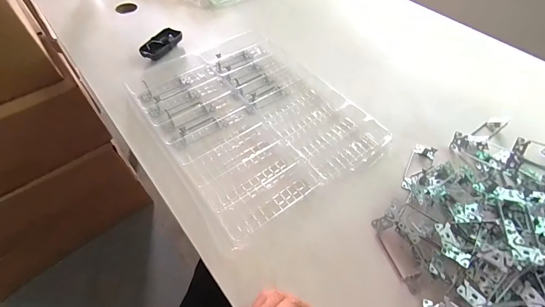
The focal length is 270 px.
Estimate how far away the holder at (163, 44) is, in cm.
65.2
